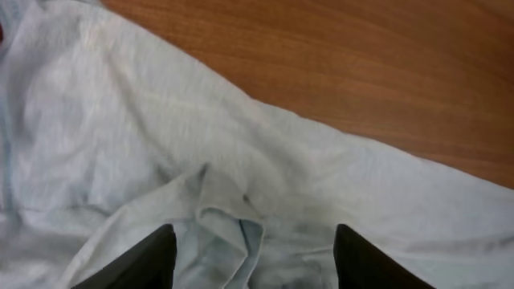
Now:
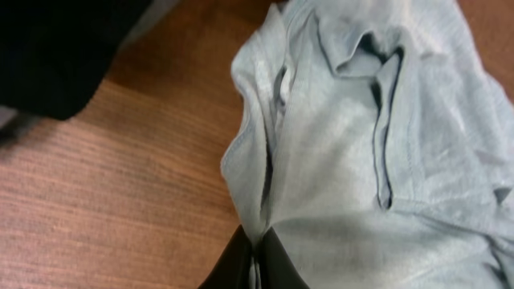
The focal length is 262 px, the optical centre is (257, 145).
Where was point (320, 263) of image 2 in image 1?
out of view
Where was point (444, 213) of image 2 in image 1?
out of view
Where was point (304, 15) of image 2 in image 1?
out of view
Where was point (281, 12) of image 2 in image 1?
out of view
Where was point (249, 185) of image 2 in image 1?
out of view
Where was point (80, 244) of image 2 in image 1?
out of view
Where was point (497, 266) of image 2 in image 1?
out of view
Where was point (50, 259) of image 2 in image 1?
out of view
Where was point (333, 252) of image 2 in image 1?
out of view
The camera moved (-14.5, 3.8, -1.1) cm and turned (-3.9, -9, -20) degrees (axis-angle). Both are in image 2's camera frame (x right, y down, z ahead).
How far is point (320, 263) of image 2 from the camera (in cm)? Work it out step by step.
In image 1: out of view, so can't triangulate
Depth by eye ≈ 15.3 cm
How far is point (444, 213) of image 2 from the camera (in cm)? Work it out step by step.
In image 1: out of view, so can't triangulate
Depth by eye ≈ 16.5 cm
